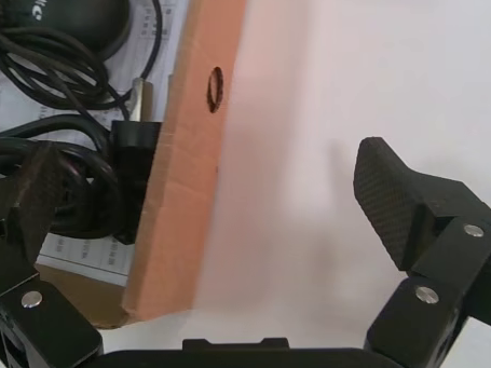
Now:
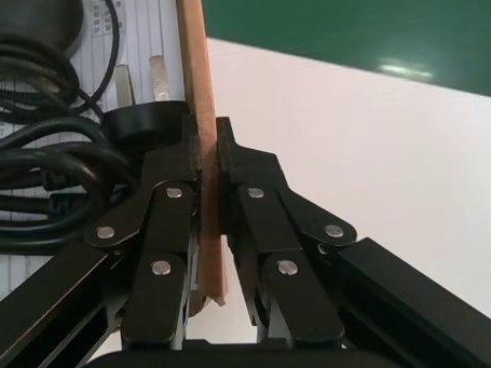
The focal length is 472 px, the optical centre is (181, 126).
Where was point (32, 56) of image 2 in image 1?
moved
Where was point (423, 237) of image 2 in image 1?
out of view
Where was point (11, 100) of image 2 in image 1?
moved
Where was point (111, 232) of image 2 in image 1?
on the gripper
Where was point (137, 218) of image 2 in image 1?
on the gripper
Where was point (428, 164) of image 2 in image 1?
out of view
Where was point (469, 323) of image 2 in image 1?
on the gripper
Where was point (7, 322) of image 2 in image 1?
on the gripper
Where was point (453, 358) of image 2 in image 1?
on the gripper
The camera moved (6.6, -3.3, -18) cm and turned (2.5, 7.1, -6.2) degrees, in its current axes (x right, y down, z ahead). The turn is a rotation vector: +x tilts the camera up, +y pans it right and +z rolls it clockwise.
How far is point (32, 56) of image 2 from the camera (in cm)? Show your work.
Match in image 1: it moved, so can't triangulate
Depth ≈ 19.6 cm
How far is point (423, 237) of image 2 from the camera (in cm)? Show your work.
Match in image 1: out of view, so can't triangulate
Depth ≈ 32.7 cm
